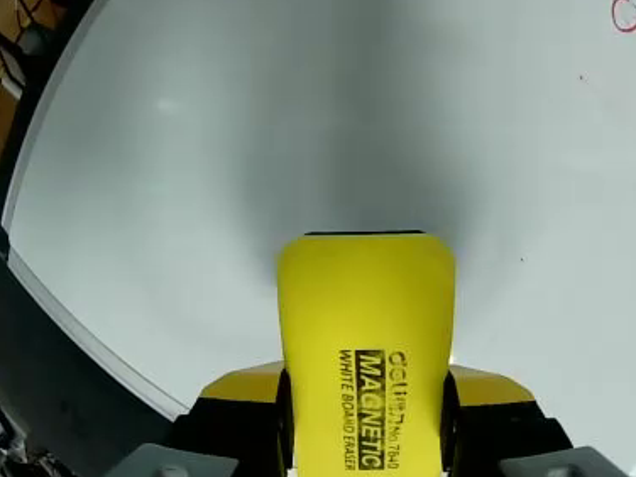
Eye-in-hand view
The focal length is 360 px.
Need the farther of the spot at (367,315) and the spot at (308,14) from the camera.
=> the spot at (308,14)
i need the depth for the spot at (288,229)
(in cm)
=> ~16.2 centimeters
how far away is the spot at (126,144) from the camera in this shot
(in cm)
=> ~17.1 centimeters
Tell me how far into the scene the spot at (339,22) sits, measured from the camera. (in cm)
=> ~15.1 centimeters
please estimate depth for the spot at (197,115)
(in cm)
=> ~16.4 centimeters
How far off is the spot at (281,158) from whoever took this picture? (in cm)
=> ~16.0 centimeters
